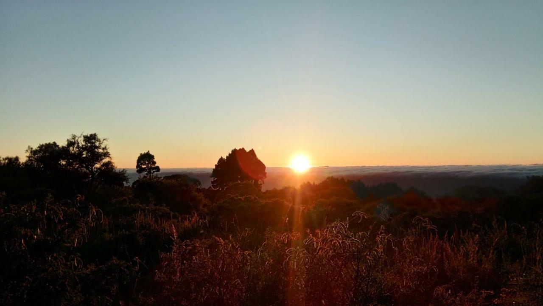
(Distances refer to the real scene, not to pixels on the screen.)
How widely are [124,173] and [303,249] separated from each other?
3367 cm

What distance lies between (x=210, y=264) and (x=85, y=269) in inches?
51.9

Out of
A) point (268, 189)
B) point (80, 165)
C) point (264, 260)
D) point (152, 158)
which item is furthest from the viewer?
point (152, 158)

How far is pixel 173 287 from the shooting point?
12.2ft

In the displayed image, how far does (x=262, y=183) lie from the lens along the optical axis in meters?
45.4

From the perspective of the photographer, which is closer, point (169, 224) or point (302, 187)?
point (169, 224)

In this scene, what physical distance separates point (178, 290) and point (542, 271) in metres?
4.38

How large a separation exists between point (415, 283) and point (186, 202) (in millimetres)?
16993

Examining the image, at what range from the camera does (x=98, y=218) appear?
9.14 meters

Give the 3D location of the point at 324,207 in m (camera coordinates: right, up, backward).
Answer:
(1.82, -1.88, -12.62)

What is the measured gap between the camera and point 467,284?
5.56 metres

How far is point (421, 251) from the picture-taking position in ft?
20.3

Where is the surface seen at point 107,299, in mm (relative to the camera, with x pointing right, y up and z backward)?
(-1652, -1481, -3695)

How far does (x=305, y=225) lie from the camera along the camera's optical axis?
398 inches

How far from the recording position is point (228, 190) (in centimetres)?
2564

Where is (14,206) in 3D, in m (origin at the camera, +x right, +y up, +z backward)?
(-3.48, -0.73, -4.95)

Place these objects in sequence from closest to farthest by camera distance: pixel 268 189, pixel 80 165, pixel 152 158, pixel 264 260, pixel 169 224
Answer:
1. pixel 264 260
2. pixel 169 224
3. pixel 268 189
4. pixel 80 165
5. pixel 152 158

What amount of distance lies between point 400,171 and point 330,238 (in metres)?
13.0

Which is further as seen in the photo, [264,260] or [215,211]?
[215,211]

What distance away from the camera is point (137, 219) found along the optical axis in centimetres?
929

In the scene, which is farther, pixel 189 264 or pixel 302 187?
pixel 302 187

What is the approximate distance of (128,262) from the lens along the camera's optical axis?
6.01 meters

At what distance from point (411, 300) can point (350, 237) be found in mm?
1083
